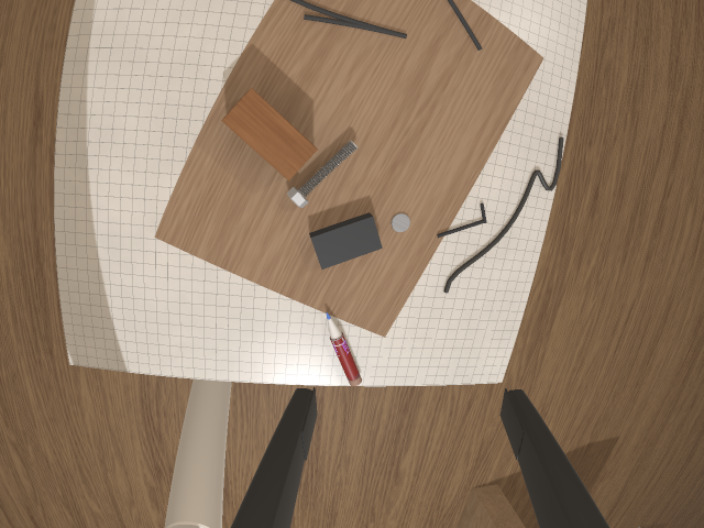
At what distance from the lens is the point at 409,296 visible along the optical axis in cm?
47.0

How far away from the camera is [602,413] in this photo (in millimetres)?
1551

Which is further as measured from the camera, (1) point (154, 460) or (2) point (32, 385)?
(1) point (154, 460)

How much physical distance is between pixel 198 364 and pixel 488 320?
348 mm

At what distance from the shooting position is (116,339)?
1.389 feet

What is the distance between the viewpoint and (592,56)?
1039mm

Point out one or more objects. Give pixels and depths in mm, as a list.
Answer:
- bolt (320, 175): 397 mm
- hex key (466, 226): 450 mm
- coin (400, 222): 438 mm
- marker (343, 353): 460 mm
- block (345, 240): 416 mm

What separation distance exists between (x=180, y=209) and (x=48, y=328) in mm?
979

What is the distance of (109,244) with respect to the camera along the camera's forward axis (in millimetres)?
391

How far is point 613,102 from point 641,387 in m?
1.285

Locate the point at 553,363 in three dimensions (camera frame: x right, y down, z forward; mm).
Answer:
(722, 362, 1382)

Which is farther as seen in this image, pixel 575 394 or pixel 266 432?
pixel 575 394

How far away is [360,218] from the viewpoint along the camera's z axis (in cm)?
42.0

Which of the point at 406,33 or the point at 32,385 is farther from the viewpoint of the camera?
the point at 32,385

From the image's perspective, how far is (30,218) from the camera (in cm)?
91.6

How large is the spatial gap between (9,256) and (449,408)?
1451 millimetres

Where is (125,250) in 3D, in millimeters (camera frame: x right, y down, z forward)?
(-233, -14, 396)

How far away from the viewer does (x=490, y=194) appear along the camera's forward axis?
0.447 meters
